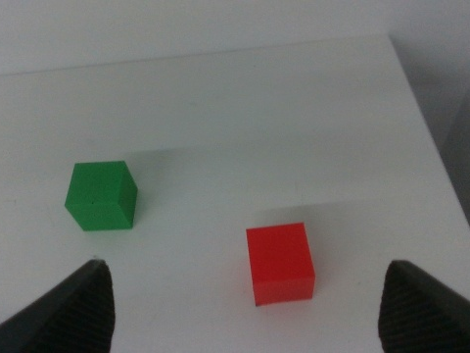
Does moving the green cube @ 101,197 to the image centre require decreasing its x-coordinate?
no
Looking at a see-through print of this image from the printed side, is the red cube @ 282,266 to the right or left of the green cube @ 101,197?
right
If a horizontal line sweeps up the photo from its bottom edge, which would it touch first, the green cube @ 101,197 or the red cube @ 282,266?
the red cube
